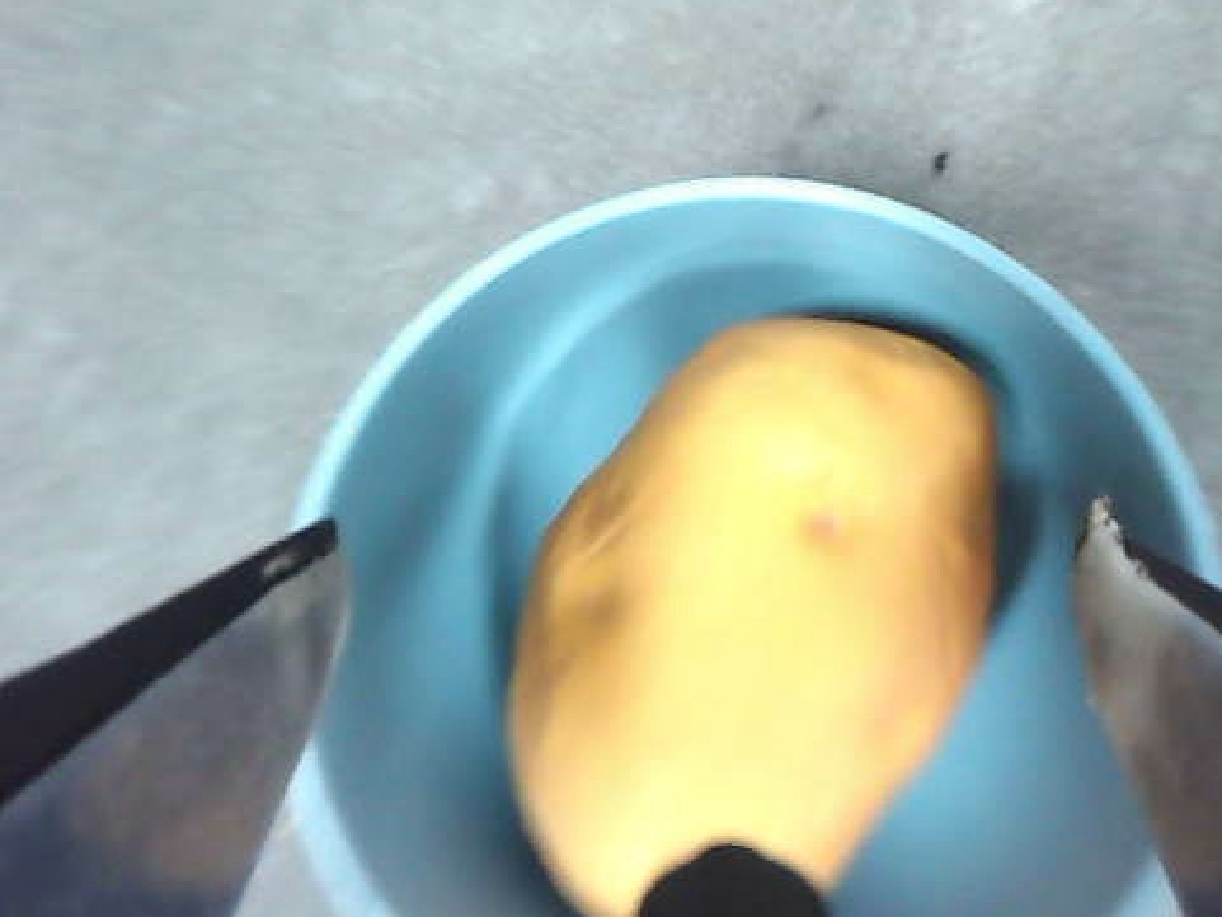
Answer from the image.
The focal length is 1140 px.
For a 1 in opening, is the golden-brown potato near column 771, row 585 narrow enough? No.
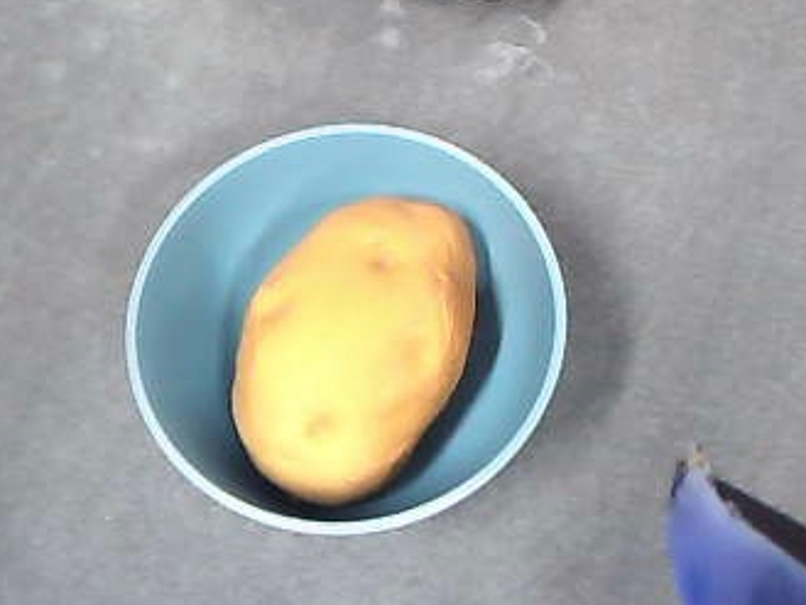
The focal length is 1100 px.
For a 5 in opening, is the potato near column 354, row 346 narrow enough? Yes.
